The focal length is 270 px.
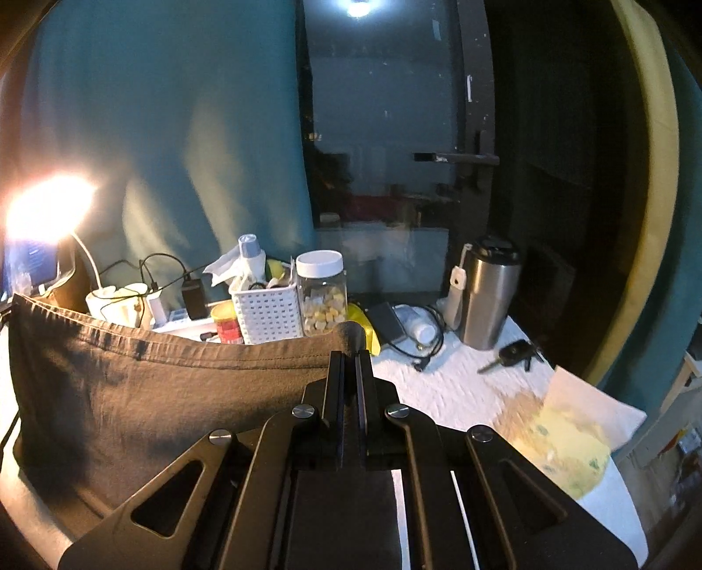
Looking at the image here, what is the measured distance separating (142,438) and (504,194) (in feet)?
2.156

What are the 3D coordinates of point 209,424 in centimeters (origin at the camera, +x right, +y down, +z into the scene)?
(-9.1, 9.1, 14.4)

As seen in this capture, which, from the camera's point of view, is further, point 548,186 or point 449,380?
point 548,186

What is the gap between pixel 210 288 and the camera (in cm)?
44.3

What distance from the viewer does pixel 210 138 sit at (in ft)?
0.971

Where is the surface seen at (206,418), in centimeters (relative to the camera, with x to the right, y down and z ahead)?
(-9.4, 8.8, 14.7)

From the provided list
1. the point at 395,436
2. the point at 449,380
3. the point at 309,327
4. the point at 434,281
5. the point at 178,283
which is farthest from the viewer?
the point at 434,281

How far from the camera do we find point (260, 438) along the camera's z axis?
0.065 meters

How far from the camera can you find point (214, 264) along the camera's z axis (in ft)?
1.301

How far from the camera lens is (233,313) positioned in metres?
0.397

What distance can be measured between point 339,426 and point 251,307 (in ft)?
1.035

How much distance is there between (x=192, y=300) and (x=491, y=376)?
1.626 ft

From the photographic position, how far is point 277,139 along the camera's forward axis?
0.297 m

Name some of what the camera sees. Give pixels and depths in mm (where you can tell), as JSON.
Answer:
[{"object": "jar", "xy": [320, 291], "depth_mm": 364}, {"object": "white basket", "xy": [263, 314], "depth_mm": 369}, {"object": "tissue pack", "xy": [570, 443]}, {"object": "steel tumbler", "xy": [487, 293], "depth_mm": 342}]

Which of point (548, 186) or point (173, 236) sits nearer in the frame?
point (173, 236)

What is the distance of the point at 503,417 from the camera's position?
263 millimetres

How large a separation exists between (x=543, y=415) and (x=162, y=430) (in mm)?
342

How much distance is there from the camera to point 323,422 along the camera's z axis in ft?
0.256
